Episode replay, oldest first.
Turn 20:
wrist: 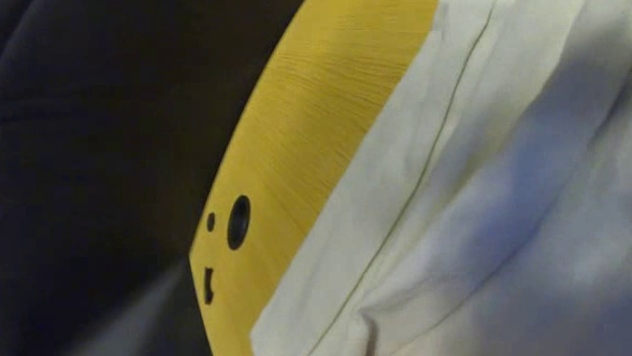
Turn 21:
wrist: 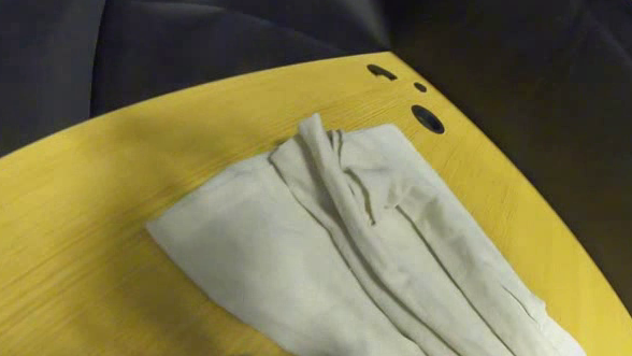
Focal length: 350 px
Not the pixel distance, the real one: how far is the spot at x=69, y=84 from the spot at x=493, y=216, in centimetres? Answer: 59.2
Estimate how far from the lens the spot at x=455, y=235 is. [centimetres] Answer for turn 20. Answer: 11.1
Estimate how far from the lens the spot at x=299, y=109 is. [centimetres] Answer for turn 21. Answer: 29.2
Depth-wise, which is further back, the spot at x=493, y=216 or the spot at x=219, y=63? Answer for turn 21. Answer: spot at x=219, y=63
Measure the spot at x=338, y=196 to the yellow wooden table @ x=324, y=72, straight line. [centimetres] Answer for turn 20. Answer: 16.1
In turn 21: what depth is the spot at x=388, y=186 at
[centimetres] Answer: 26.1
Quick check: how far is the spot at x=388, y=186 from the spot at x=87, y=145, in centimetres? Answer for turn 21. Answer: 21.2
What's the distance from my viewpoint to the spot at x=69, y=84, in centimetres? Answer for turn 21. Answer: 37.8
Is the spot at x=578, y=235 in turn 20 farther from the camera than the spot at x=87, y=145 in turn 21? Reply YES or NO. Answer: NO
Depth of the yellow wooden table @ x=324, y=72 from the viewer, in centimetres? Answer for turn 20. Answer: 30.3
